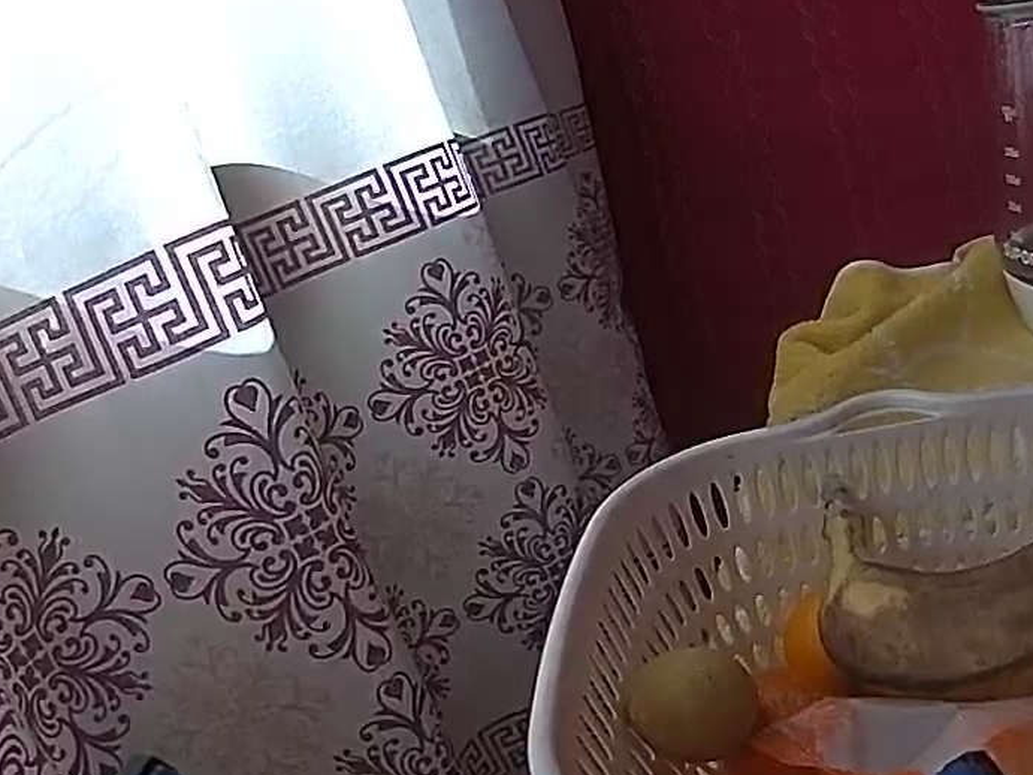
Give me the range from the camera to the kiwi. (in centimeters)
About 19.3 cm from the camera.
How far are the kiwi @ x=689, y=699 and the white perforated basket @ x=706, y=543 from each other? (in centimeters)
Somewhere around 7.3 cm.
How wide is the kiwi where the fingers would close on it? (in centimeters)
roughly 2.9 cm
